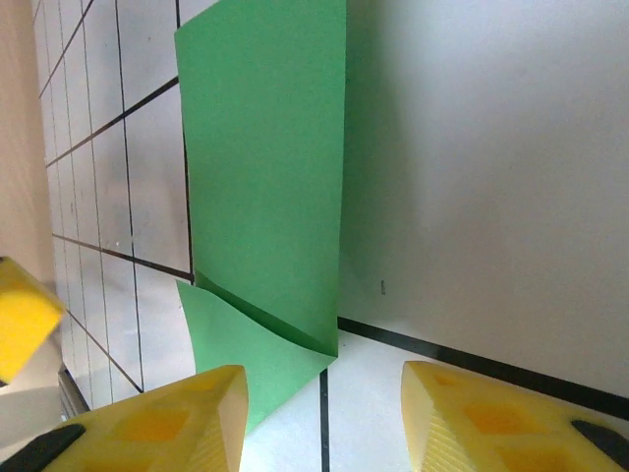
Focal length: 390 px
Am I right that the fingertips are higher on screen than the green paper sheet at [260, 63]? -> No.
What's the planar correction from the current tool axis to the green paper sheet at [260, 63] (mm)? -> Left 19 mm; up 68 mm.
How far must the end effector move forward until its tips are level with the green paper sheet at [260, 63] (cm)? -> 6.2 cm.
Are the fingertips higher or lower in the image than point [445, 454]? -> Higher.
